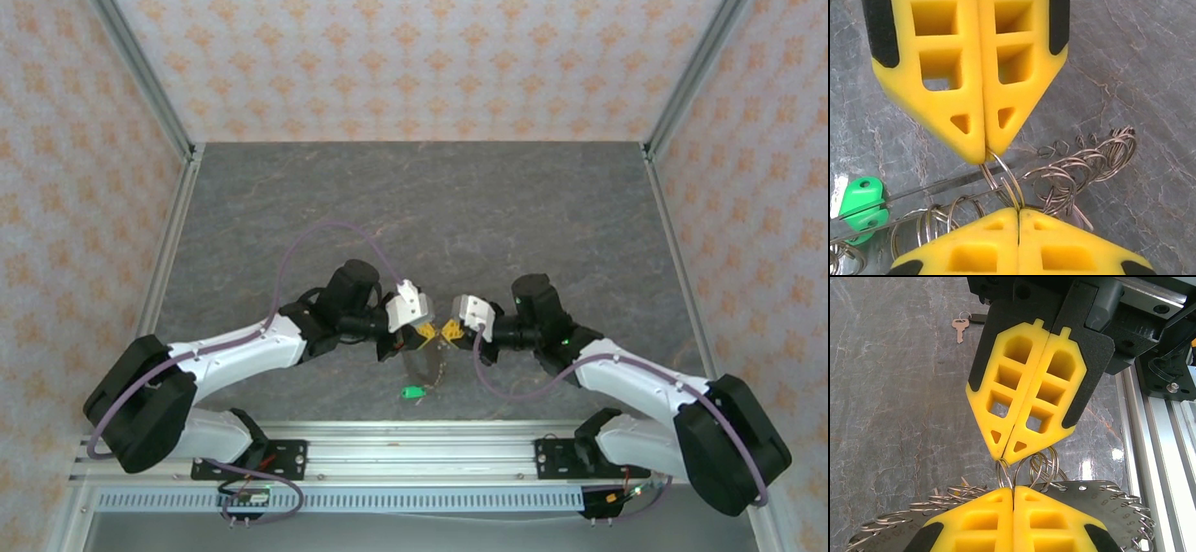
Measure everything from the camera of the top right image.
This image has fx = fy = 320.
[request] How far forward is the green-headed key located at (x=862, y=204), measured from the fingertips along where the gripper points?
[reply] 7.6 cm.
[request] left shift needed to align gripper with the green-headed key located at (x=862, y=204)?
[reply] Yes.
